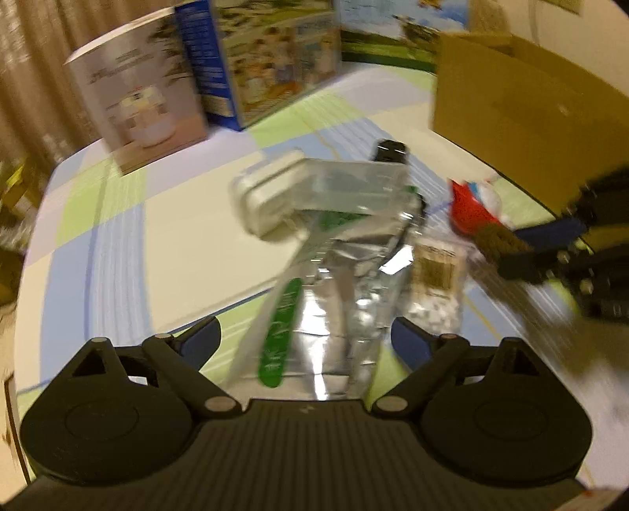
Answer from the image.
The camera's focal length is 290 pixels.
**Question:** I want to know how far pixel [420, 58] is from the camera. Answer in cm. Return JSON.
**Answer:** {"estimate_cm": 43.3}

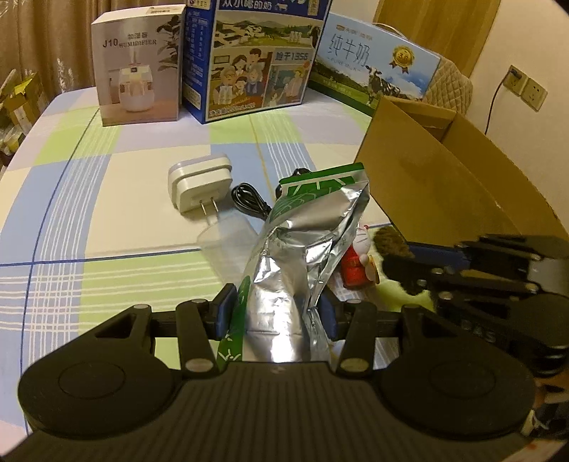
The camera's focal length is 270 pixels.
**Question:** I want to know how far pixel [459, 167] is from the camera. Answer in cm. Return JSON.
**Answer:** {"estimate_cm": 21.5}

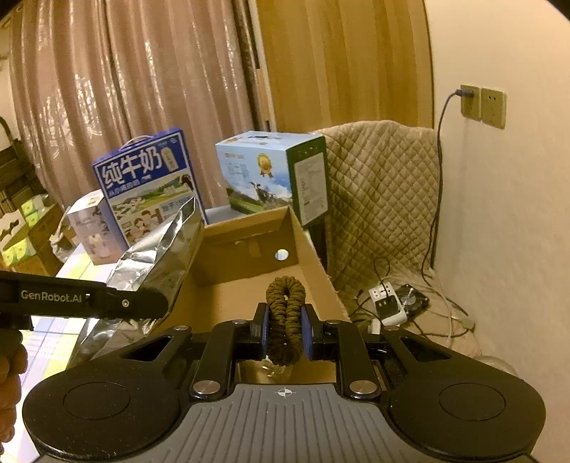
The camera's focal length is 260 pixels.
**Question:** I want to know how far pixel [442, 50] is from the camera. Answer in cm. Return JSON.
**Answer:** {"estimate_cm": 50.3}

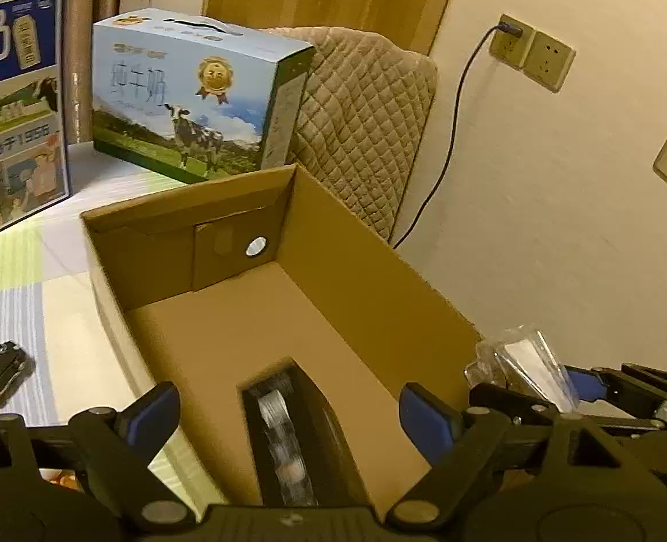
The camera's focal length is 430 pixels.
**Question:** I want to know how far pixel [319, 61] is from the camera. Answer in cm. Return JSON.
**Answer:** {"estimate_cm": 65.4}

